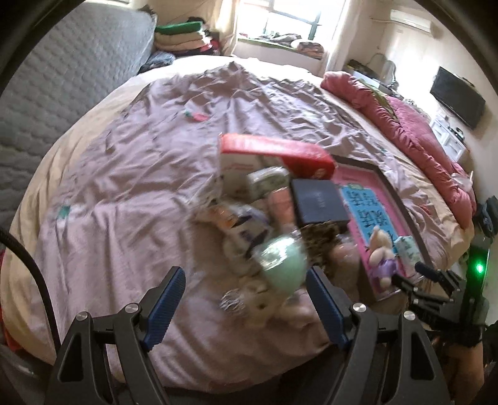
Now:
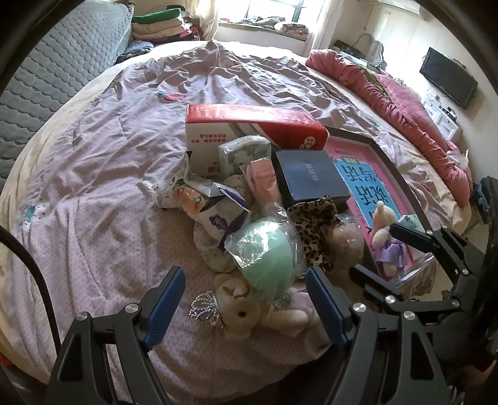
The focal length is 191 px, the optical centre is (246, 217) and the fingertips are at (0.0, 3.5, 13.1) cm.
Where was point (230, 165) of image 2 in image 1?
[255, 191]
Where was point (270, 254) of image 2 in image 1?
[285, 262]
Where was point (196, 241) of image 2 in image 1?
[225, 250]
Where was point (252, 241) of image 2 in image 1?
[272, 252]
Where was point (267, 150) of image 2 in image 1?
[285, 180]
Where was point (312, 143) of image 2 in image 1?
[322, 174]
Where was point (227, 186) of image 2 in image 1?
[253, 208]
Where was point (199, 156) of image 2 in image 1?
[230, 180]
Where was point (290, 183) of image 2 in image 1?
[303, 208]
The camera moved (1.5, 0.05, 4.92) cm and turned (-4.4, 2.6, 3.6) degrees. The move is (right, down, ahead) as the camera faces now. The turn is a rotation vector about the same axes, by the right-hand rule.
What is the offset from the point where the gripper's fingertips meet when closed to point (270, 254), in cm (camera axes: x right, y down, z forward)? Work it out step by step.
Same point in image 1: (285, 262)
Lens distortion: small
Corrected for the turn = (285, 262) rotated by (4.4, -2.6, -3.6) degrees = (278, 244)
Parallax in y = 244 - 254 = -10 px
Pixels from centre = 244 - 217 = 27 px
Depth = (focal length * move down - pixels from centre * move ahead) / parallax = (191 * 0.05 - 27 * 4.92) / (-10) = (9.55 - 132.84) / (-10) = -123.29 / (-10) = 12.3 cm
Right of the camera = (x - centre x) * depth / focal length = (270 - 246) * 12.3 / 191 = 1.5 cm
Down from the camera = (y - centre y) * depth / focal length = (254 - 217) * 12.3 / 191 = 2.4 cm
Offset = (right, down, depth) - fingertips = (1.5, 2.4, 12.3) - (0.0, 3.5, 13.1) = (1.5, -1.1, -0.8) cm
Between the fingers? maybe
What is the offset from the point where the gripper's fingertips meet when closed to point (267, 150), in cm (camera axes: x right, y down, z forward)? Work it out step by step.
Same point in image 1: (285, 180)
Lens distortion: too large to triangulate
Depth by eye ~ 19.5 cm
Right of the camera ~ 2.2 cm
Down from the camera ~ -7.1 cm
Offset = (right, down, depth) - fingertips = (2.2, -7.1, 19.5) - (0.0, 3.5, 13.1) = (2.2, -10.6, 6.4) cm
Between the fingers? no
